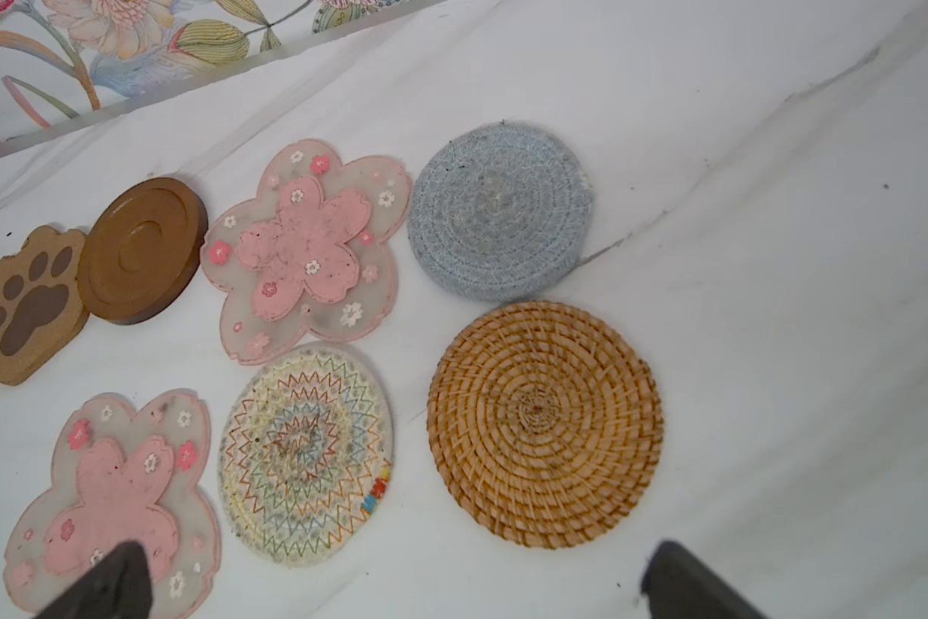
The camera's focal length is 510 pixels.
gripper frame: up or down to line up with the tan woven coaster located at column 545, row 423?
down
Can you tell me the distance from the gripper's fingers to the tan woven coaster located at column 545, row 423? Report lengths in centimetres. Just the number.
16.1
